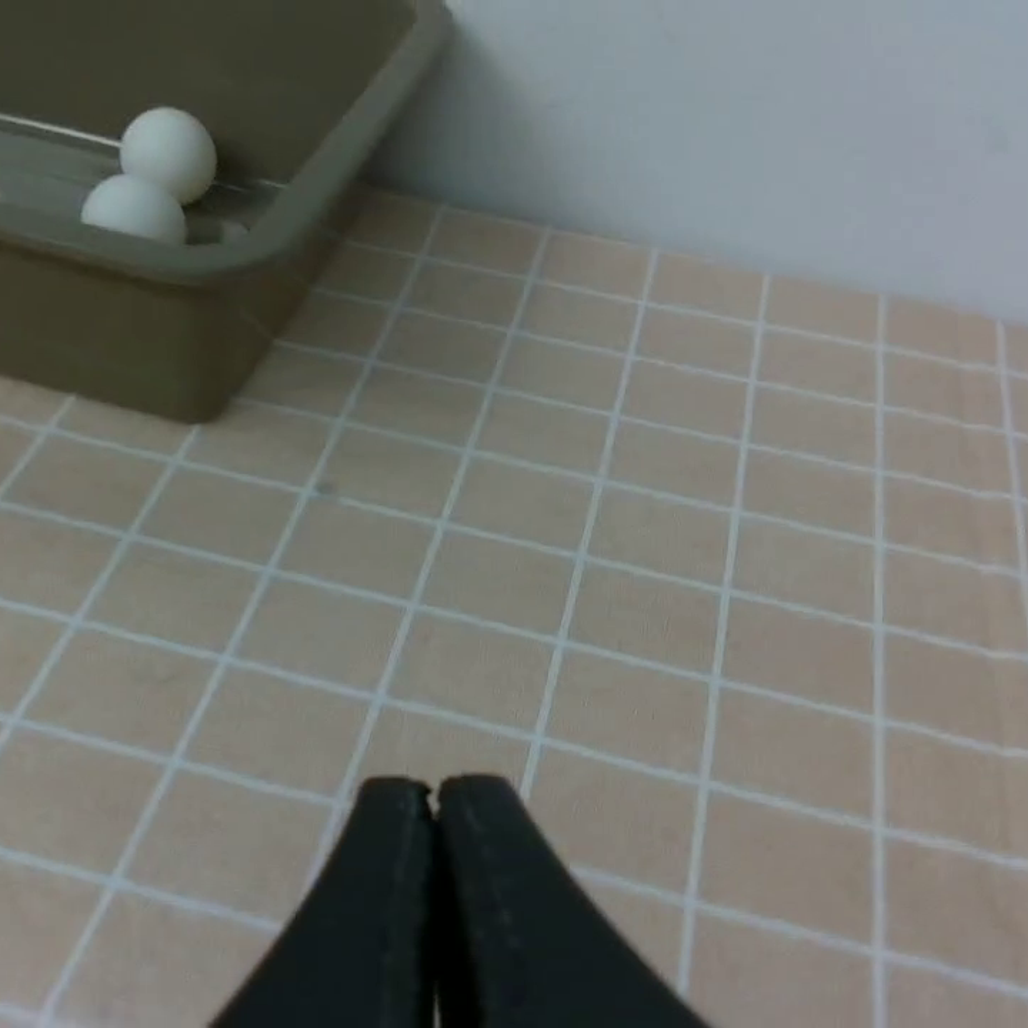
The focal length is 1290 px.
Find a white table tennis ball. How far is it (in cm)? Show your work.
Position in the image: (170, 154)
Endpoints: (127, 127), (215, 174)
Span in pixels = √((215 − 127)² + (174 − 127)²) = 100 px
Actual span ≈ 4.1 cm
Distance = focal length × actual span ÷ span in pixels = 1290 × 4.1 ÷ 100 = 52.9 cm
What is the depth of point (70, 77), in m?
0.59
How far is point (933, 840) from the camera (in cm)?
36.0
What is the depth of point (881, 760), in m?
0.38
